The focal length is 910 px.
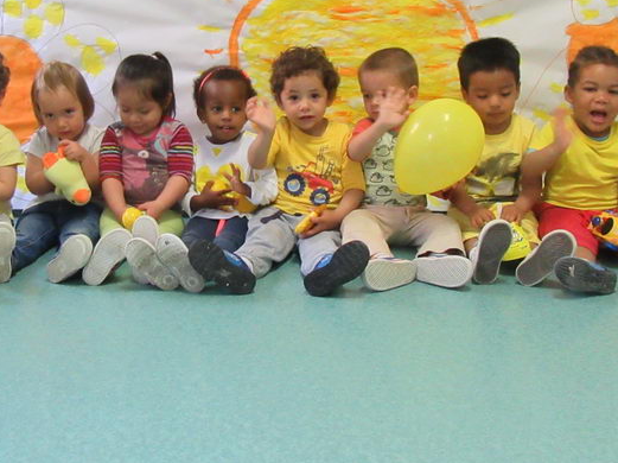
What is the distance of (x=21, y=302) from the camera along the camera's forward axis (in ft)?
6.95

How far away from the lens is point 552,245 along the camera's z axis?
6.91ft

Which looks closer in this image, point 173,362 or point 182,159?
point 173,362

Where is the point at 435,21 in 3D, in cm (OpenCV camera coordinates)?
(37, -61, 264)

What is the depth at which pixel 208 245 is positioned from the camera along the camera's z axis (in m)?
2.08

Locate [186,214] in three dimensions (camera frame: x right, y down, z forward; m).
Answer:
(-0.35, -0.05, 2.61)

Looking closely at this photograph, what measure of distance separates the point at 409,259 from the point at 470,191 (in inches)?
10.0

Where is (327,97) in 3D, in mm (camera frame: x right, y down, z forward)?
(50, -359, 2420)

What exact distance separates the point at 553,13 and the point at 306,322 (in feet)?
4.19

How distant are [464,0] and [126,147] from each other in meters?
1.07

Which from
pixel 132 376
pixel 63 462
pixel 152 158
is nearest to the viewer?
pixel 63 462

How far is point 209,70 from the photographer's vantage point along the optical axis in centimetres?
264

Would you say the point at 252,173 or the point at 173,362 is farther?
the point at 252,173

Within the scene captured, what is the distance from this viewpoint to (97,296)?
2.16 m

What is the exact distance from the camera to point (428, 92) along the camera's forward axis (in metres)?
2.67

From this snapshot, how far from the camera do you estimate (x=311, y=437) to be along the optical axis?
4.75 ft

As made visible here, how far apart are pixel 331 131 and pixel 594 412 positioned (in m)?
1.14

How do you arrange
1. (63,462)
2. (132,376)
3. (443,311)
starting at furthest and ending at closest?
(443,311) > (132,376) > (63,462)

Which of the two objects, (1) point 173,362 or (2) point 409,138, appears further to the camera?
(2) point 409,138

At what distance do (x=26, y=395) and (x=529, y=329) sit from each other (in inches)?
39.4

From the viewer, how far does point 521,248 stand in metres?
2.27

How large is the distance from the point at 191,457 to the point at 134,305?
75 centimetres

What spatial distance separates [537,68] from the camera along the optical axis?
2.67m
